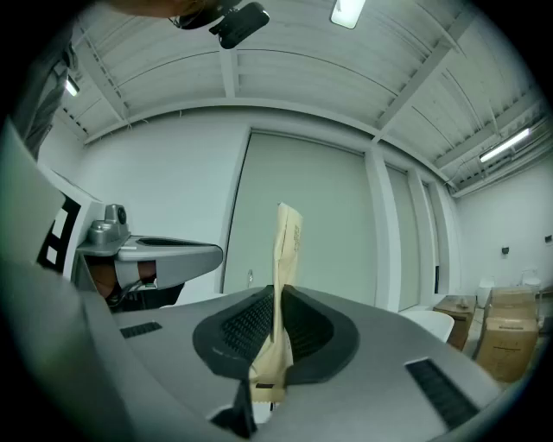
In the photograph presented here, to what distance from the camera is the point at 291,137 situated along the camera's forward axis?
136.4 cm

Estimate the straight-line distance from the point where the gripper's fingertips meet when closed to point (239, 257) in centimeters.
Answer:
97.3

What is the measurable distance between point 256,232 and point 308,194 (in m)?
0.607

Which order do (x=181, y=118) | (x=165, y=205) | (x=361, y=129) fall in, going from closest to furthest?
1. (x=165, y=205)
2. (x=181, y=118)
3. (x=361, y=129)

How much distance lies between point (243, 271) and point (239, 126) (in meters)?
1.381

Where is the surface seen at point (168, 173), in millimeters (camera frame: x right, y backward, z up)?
(-975, -933, 423)

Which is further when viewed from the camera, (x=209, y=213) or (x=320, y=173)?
(x=320, y=173)

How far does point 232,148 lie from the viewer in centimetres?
105.8

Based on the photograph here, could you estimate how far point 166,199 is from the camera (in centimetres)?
88.1

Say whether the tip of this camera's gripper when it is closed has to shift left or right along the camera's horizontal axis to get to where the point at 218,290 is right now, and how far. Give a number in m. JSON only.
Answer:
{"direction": "left", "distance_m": 0.435}

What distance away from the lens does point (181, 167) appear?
962 mm

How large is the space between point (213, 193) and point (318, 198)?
36.95 inches

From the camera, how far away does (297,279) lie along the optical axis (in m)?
1.032

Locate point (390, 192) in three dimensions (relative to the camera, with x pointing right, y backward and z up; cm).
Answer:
(129.8, -121.6, 32.5)

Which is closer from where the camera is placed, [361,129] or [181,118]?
[181,118]

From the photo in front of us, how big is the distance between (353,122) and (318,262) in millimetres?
1609

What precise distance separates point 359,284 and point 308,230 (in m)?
0.780

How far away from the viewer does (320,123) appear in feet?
4.210

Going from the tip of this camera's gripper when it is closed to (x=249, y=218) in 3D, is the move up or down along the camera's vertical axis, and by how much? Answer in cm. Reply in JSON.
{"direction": "up", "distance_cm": 7.2}

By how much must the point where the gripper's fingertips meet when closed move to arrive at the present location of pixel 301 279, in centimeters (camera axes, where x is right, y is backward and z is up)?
(20.4, -93.0, -43.9)

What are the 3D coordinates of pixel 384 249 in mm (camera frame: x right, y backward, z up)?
(1110, -1113, -291)

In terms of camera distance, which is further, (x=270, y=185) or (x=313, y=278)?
(x=270, y=185)

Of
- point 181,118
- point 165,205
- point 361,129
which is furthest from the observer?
point 361,129

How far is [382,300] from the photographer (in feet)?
3.300

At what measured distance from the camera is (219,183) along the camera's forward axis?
0.968 metres

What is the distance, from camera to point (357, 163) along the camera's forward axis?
1.441 metres

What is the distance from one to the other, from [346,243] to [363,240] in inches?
8.71
